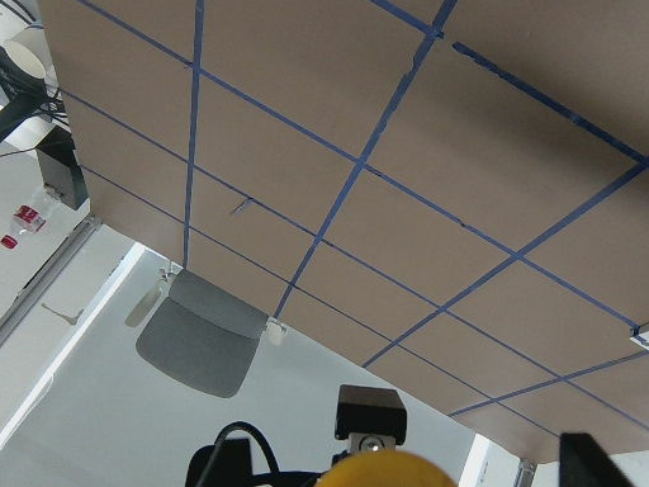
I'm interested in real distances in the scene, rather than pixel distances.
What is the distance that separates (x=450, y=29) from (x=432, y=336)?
0.66 metres

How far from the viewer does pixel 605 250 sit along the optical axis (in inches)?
26.47

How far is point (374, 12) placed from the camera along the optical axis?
1.827 ft

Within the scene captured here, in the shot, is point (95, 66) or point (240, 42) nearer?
point (240, 42)

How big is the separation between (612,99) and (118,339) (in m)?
2.11

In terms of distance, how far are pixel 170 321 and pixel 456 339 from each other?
139.3 cm

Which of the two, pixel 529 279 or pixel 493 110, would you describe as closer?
pixel 493 110

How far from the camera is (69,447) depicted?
215.5cm

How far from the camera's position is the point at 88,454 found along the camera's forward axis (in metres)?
2.16

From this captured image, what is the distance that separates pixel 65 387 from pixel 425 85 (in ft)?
6.70

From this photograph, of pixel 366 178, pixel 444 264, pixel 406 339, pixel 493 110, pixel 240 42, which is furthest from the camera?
pixel 406 339

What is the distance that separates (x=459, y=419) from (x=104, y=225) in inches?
38.07

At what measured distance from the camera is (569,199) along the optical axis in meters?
0.63

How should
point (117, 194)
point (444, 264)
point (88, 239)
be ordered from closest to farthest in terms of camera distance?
point (444, 264) < point (117, 194) < point (88, 239)

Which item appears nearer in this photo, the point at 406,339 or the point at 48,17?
the point at 48,17

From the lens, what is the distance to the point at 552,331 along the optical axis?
34.47 inches

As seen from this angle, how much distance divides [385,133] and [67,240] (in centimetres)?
91.3

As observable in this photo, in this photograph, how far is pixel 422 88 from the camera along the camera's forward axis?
605mm

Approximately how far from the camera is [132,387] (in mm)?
2237

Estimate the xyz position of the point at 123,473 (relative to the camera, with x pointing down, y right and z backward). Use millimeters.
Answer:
(825, -718, -2153)

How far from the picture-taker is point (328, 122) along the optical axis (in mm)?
721

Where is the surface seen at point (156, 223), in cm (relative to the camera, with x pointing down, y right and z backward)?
(-4.1, -34.9, -125.1)

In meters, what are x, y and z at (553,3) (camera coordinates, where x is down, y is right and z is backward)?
(-0.194, 0.184, -0.466)
